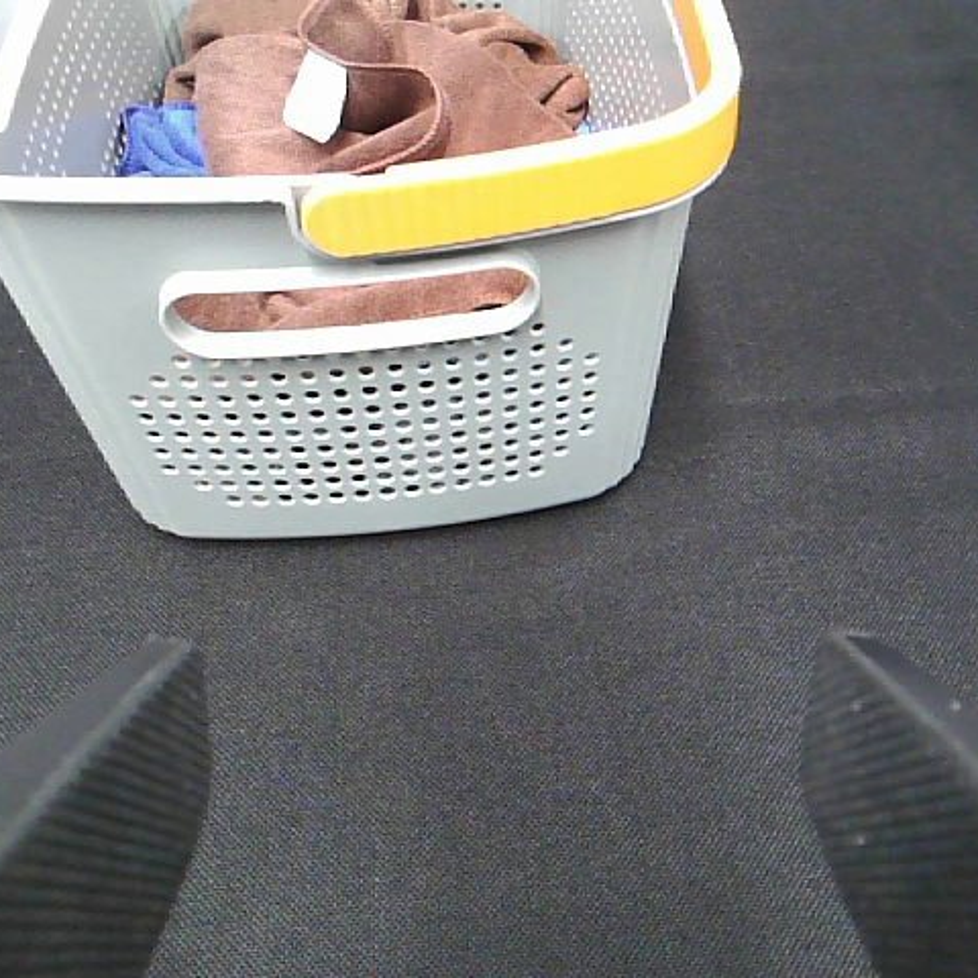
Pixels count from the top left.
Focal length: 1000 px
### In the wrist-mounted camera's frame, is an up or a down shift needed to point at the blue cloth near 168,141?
Up.

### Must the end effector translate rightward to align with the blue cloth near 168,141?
No.

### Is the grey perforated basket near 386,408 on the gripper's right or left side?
Left.

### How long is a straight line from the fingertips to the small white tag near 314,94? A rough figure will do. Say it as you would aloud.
Thirty-nine centimetres.

